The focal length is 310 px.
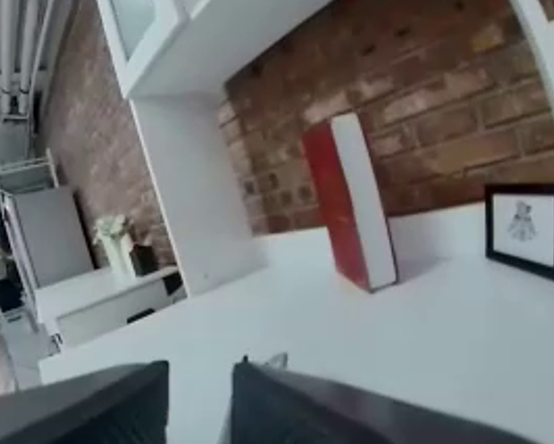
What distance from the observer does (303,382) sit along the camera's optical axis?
96 millimetres

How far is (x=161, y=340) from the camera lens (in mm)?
501

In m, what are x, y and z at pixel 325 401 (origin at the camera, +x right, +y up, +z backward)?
(0.015, -0.049, -0.082)

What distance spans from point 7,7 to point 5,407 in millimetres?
2365

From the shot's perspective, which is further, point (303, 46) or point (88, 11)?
point (88, 11)

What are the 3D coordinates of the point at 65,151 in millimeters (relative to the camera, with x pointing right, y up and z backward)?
(-1811, 622, -2266)

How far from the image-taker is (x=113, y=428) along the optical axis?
0.238 ft

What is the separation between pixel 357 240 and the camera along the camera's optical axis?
19.24 inches

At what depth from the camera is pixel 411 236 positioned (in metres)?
0.579

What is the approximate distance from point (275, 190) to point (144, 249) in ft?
2.425

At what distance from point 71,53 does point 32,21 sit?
1.173 ft

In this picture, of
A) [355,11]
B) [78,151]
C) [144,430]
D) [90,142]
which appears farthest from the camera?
[78,151]

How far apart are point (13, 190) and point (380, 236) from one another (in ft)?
10.860

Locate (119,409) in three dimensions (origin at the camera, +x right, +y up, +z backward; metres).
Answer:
(-0.044, -0.057, -0.077)

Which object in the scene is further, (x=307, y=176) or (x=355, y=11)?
(x=307, y=176)

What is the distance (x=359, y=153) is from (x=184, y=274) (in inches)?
18.63

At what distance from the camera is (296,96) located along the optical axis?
2.422ft

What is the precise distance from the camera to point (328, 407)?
7.8 cm

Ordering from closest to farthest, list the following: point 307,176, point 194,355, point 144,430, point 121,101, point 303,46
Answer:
point 144,430
point 194,355
point 303,46
point 307,176
point 121,101

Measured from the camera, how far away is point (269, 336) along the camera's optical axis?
17.44 inches

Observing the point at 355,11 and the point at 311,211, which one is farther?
the point at 311,211

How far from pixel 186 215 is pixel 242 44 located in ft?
1.349

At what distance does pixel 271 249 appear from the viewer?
0.829 m
